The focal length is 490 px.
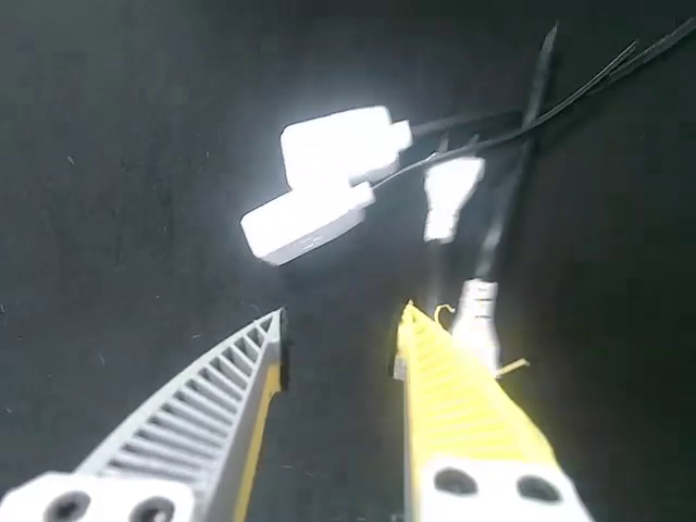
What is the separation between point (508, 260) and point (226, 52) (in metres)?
0.172

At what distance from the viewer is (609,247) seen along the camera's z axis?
0.197m

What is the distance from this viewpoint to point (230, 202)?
239 millimetres

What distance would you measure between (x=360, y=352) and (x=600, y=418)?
0.095 m

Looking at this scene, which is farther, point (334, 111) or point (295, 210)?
point (334, 111)

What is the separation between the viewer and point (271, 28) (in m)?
0.249

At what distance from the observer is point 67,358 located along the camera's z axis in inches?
9.85

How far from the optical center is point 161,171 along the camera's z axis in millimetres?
251

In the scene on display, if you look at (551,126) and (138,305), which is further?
(138,305)

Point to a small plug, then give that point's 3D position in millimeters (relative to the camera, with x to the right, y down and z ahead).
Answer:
(451, 190), at (47, -25, 199)

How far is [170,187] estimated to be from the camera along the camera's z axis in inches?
9.76

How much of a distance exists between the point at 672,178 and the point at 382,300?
124mm

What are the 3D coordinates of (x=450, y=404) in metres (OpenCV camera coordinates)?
(0.022, 0.029, 0.094)

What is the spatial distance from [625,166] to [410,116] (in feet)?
0.295

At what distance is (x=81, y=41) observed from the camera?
279mm

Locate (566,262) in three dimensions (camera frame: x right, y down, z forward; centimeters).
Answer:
(9.3, 0.4, 19.9)

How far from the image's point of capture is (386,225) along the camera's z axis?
8.57 inches

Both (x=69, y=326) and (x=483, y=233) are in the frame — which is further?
(x=69, y=326)
